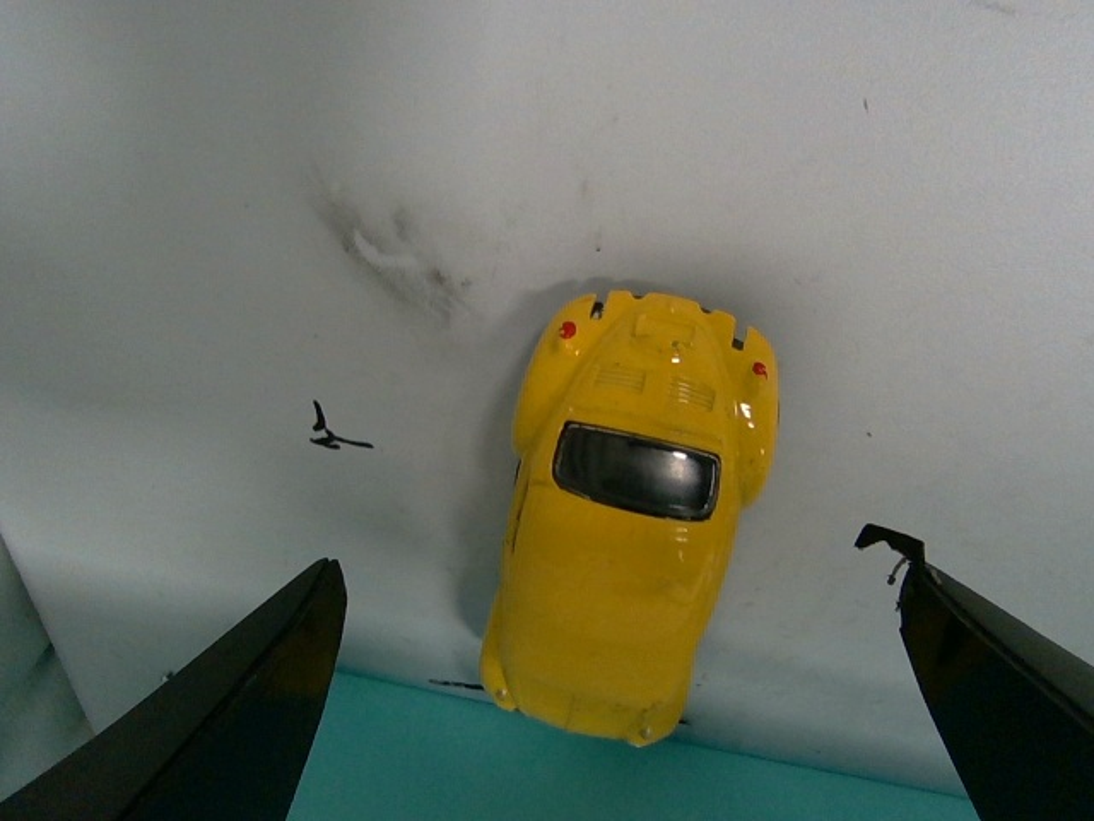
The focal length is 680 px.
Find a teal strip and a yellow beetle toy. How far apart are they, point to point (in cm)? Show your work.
Teal strip: at (515, 779), depth ~ 16.8 cm
Yellow beetle toy: at (633, 515), depth ~ 10.7 cm
Offset in the image plane ~ 7.7 cm
Depth offset = 16.8 - 10.7 = 6.1 cm
Total distance = sqrt(offset in the image plane**2 + depth offset**2) = sqrt(7.7**2 + 6.1**2) = 9.8 cm
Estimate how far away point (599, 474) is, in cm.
10.8
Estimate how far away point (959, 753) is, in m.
0.086
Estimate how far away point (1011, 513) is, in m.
0.134
